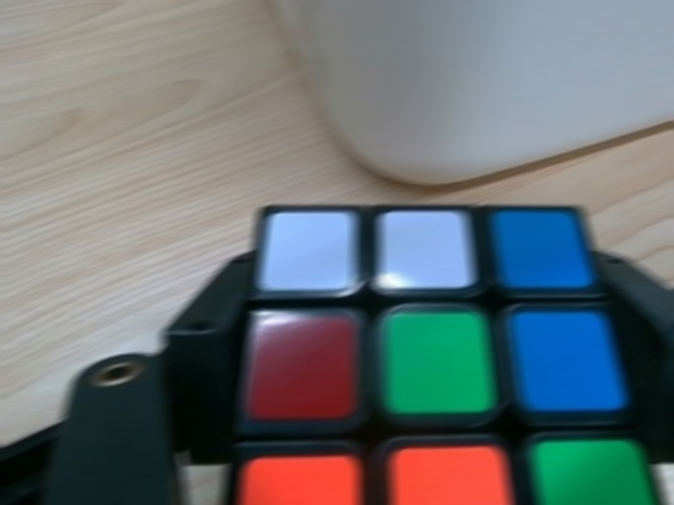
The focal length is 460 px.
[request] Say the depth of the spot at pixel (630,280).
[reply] 77mm
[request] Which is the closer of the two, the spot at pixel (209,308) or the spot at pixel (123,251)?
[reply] the spot at pixel (209,308)
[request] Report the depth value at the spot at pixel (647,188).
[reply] 145mm
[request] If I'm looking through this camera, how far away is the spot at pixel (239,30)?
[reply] 194mm
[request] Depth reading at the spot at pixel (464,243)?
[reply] 83mm
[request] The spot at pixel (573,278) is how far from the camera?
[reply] 77mm
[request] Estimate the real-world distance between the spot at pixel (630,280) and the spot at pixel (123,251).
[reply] 135mm
